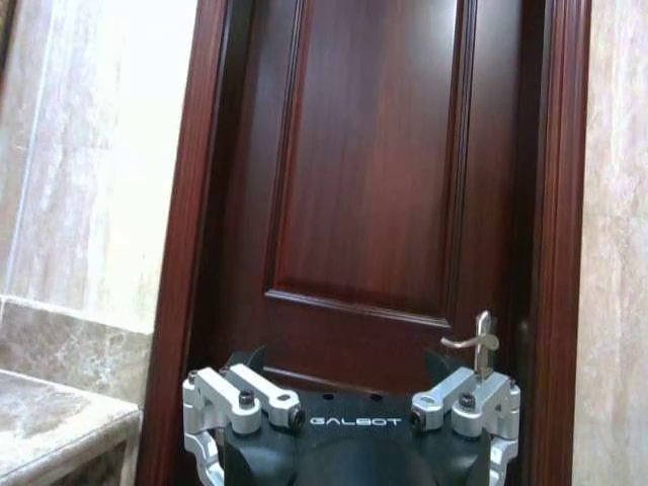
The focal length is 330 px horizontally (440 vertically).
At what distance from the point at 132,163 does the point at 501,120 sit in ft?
2.748

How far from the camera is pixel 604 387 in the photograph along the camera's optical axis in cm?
58.0

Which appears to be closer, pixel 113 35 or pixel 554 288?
pixel 554 288

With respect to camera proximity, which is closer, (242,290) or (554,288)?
(554,288)

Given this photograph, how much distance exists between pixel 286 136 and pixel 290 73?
118mm

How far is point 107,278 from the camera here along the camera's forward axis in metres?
0.730

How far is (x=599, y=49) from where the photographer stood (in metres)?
0.645

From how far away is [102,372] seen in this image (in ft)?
2.267

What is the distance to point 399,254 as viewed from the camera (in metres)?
0.738

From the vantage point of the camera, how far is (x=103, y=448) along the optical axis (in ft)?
1.914

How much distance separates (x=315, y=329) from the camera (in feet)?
2.444

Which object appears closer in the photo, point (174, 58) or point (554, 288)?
point (554, 288)

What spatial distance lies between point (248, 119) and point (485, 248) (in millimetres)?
589

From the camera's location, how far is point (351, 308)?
2.425 ft

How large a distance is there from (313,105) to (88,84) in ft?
1.758

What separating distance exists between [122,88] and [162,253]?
1.053 feet

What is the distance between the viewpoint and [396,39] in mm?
783

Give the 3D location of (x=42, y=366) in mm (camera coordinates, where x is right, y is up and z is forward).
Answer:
(-606, -190, 710)

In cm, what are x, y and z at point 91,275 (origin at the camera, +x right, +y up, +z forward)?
(-52.0, -4.7, 73.5)

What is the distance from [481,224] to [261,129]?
530 millimetres

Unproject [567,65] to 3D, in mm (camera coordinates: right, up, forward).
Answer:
(464, 263, 632)
